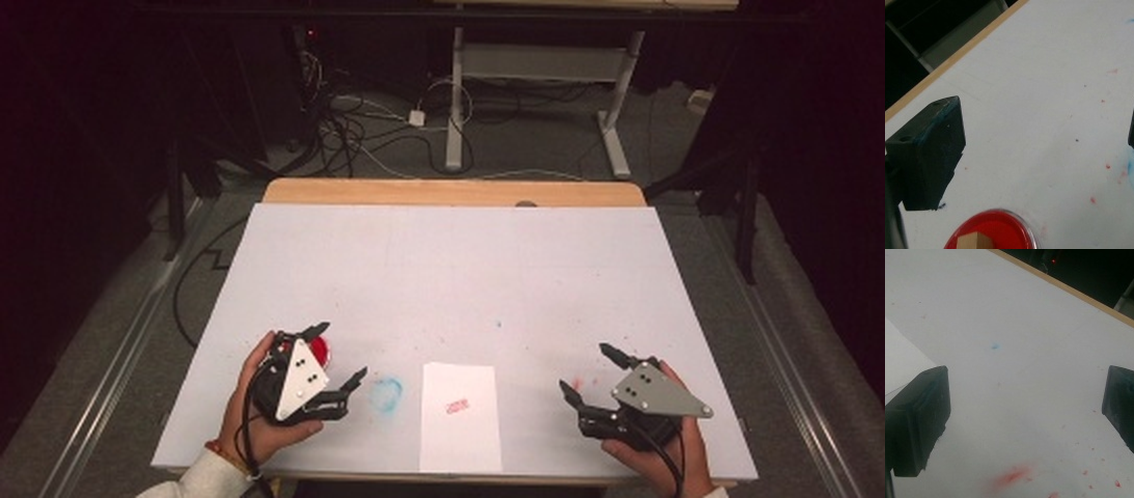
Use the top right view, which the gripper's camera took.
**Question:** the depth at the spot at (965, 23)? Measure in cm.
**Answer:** 168 centimeters.

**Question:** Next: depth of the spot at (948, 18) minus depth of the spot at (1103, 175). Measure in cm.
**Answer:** My estimate is 144 centimeters.

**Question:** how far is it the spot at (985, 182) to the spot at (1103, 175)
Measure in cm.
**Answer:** It comes to 11 centimeters.

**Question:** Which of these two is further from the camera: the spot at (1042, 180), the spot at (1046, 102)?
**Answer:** That's the spot at (1046, 102).

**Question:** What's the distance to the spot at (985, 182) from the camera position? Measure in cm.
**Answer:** 22 centimeters, roughly.

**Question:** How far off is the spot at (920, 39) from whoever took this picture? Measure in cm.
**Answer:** 155 centimeters.

